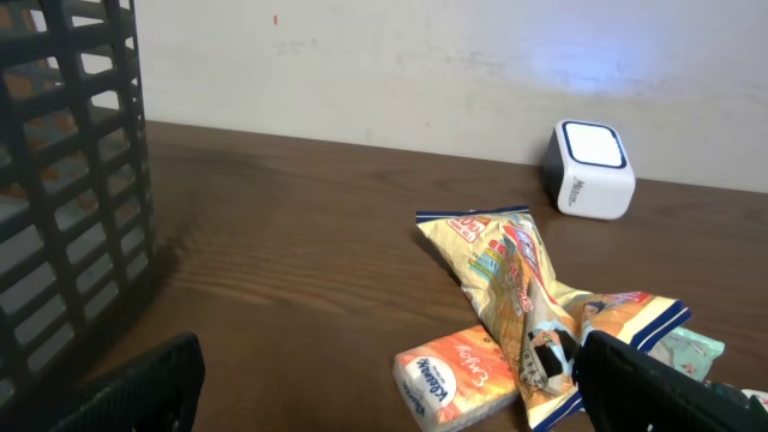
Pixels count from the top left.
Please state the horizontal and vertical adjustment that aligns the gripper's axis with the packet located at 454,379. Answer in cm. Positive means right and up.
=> (4.2, -12.2)
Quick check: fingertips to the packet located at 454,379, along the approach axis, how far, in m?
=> 0.100
